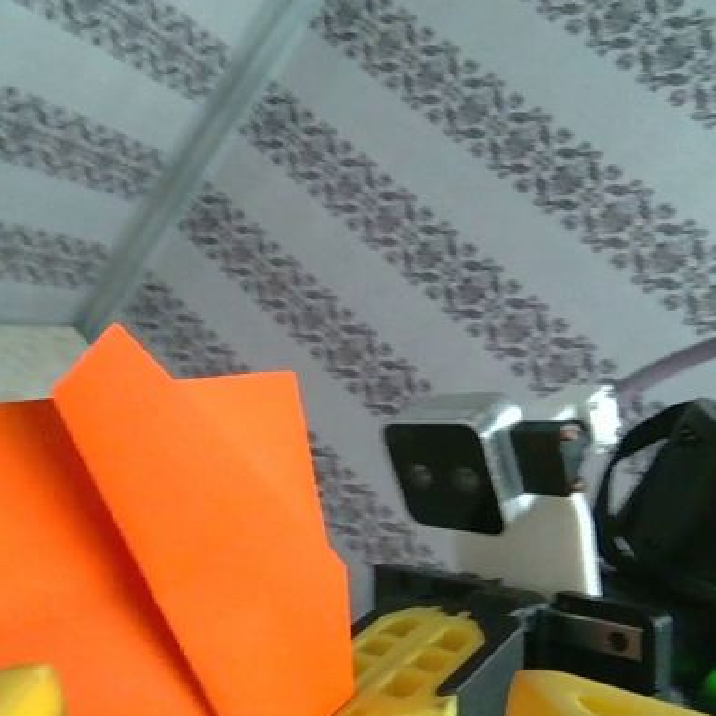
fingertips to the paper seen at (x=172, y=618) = 7.9 centimetres.
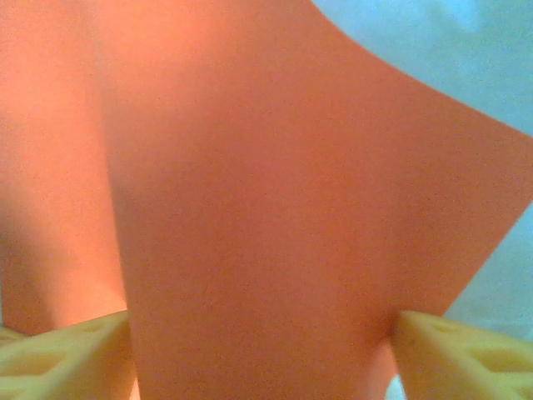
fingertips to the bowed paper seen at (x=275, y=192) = 3.9 centimetres.
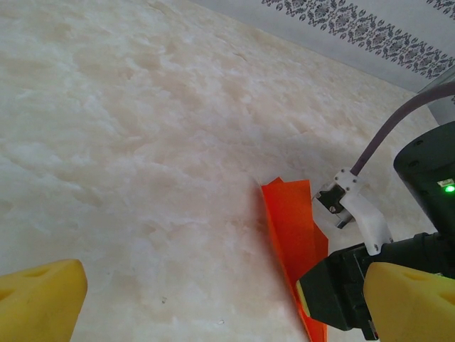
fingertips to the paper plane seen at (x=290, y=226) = 21.8 centimetres.
